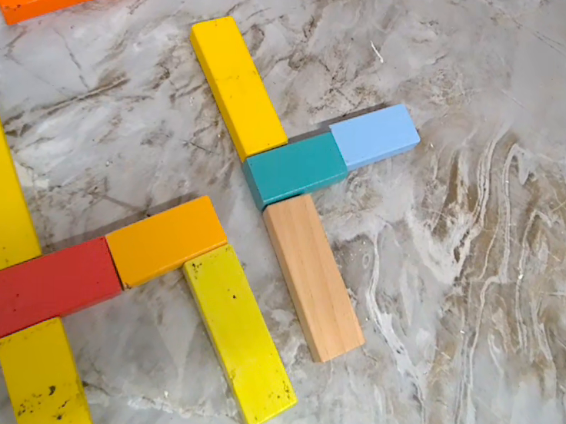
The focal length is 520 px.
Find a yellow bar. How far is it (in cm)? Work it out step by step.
Location: (238, 84)
Edge pixels: (209, 20), (265, 151)
Size in the image = √((265 - 209)² + (151 - 20)²) = 142 px
Physical size ≈ 9.0 cm
Depth = focal length × physical size / size in the image = 520 × 9.0 / 142 = 33.0 cm
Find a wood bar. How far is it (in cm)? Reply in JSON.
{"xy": [315, 276], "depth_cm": 30.0}
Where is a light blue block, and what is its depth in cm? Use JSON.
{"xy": [377, 134], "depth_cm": 34.2}
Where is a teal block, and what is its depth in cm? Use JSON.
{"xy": [296, 169], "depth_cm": 31.8}
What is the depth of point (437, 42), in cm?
40.2
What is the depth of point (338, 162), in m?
0.33
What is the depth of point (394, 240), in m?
0.34
